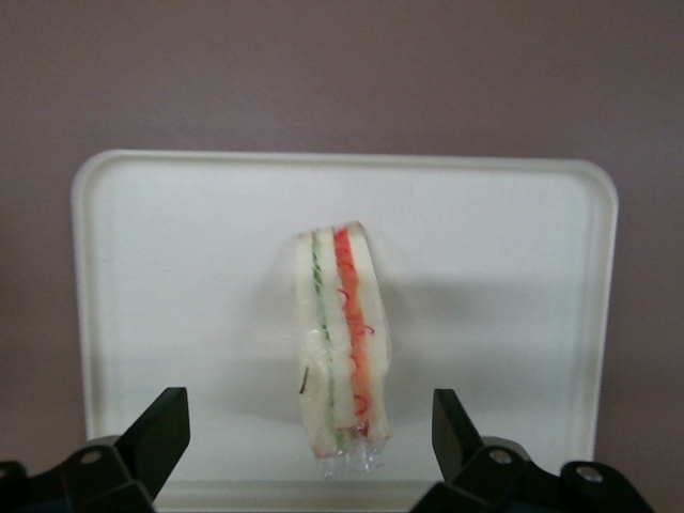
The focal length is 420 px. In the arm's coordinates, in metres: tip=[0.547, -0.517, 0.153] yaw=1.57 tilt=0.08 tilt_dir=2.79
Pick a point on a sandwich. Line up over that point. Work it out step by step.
Sandwich: at (342, 342)
Going straight down, the gripper lands at: (319, 341)
Gap right in the picture ≈ 0.013 m
Gap up in the picture ≈ -0.001 m
Picture right, in the arm's axes = (cos(yaw), sin(yaw)) = (cos(1.57), sin(1.57)) = (0.001, 1.000)
Picture up, in the arm's axes = (-sin(yaw), cos(yaw)) = (-1.000, 0.001)
Move = gap right × picture right + gap up × picture up = 0.013 × (0.001, 1.000) + (-0.001) × (-1.000, 0.001) = (0.001, 0.013) m
Goal = tip + move = (0.547, -0.517) + (0.001, 0.013) = (0.548, -0.504) m
Length of the move = √(0.001² + 0.013²) = 0.013 m
Lined up before the move (within 0.02 m)? 0.013 < 0.02, so yes
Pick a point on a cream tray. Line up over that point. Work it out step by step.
Cream tray: at (161, 267)
Going straight down, the gripper lands at: (319, 341)
Gap right in the picture ≈ -0.114 m
Gap up in the picture ≈ 0.038 m
Picture right, in the arm's axes = (cos(yaw), sin(yaw)) = (cos(1.57), sin(1.57)) = (0.001, 1.000)
Picture up, in the arm's axes = (-sin(yaw), cos(yaw)) = (-1.000, 0.001)
Move = gap right × picture right + gap up × picture up = -0.114 × (0.001, 1.000) + 0.038 × (-1.000, 0.001) = (-0.038, -0.114) m
Goal = tip + move = (0.547, -0.517) + (-0.038, -0.114) = (0.509, -0.631) m
Length of the move = √((-0.038)² + (-0.114)²) = 0.120 m
Lined up before the move (within 0.02 m)? 0.120 ≥ 0.02, so no
